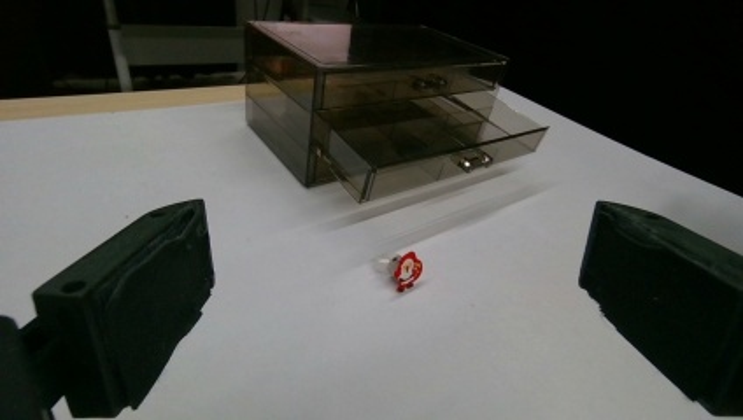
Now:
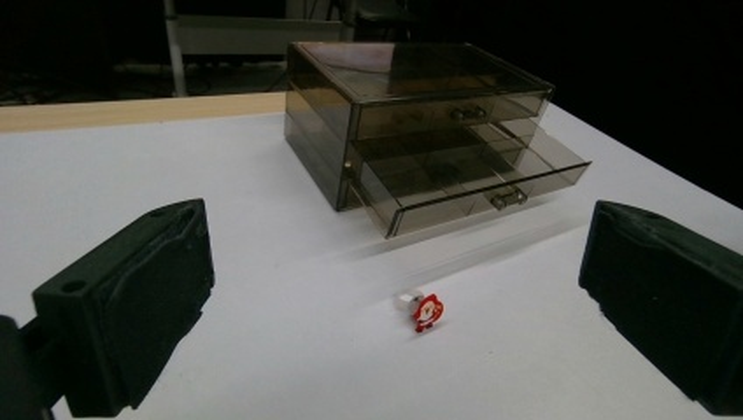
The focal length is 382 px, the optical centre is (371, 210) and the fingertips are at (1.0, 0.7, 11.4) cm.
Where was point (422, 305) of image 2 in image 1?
[401, 263]
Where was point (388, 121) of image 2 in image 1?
[351, 92]
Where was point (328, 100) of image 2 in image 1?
[290, 77]
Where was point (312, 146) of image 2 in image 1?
[278, 126]
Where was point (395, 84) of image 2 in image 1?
[355, 56]
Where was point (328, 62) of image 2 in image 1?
[288, 37]
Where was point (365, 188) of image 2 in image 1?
[333, 157]
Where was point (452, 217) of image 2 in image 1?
[423, 182]
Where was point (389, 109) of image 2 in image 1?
[353, 77]
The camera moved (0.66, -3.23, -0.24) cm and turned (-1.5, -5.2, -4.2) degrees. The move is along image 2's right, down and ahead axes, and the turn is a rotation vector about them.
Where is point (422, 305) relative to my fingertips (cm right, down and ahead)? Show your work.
Match in image 1: (401, 263)
Lens distortion: small
Without the rotation = (401, 263) rotated by (1.5, 5.2, 4.2) degrees = (432, 257)
Disparity in y = 257 - 305 = -48 px
Pixels from centre = 257 - 210 = 47 px
Depth = (focal length * move down - pixels from centre * move ahead) / disparity = (382 * (-3.23) - 47 * (-0.24)) / (-48) = (-1233.86 - (-11.28)) / (-48) = -1222.58 / (-48) = 25.5 cm
Right of the camera = (x - centre x) * depth / focal length = (422 - 371) * 25.5 / 382 = 3.4 cm
Down from the camera = (y - centre y) * depth / focal length = (305 - 210) * 25.5 / 382 = 6.3 cm
From the fingertips = (right, down, depth) - fingertips = (3.4, 6.3, 25.5) - (1.0, 0.7, 11.4) = (2.4, 5.6, 14.1) cm
Between the fingers? no
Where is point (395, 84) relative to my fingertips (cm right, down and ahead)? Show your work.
Match in image 1: (355, 56)
Lens distortion: small
Without the rotation = (355, 56) rotated by (1.5, 5.2, 4.2) degrees = (402, 44)
Disparity in y = 44 - 84 = -40 px
Pixels from centre = 44 - 210 = -166 px
Depth = (focal length * move down - pixels from centre * move ahead) / disparity = (382 * (-3.23) - (-166) * (-0.24)) / (-40) = (-1233.86 - 39.84) / (-40) = -1273.7 / (-40) = 31.8 cm
Right of the camera = (x - centre x) * depth / focal length = (395 - 371) * 31.8 / 382 = 2.0 cm
Down from the camera = (y - centre y) * depth / focal length = (84 - 210) * 31.8 / 382 = -10.5 cm
From the fingertips = (right, down, depth) - fingertips = (2.0, -10.5, 31.8) - (1.0, 0.7, 11.4) = (1.0, -11.2, 20.4) cm
Between the fingers? no
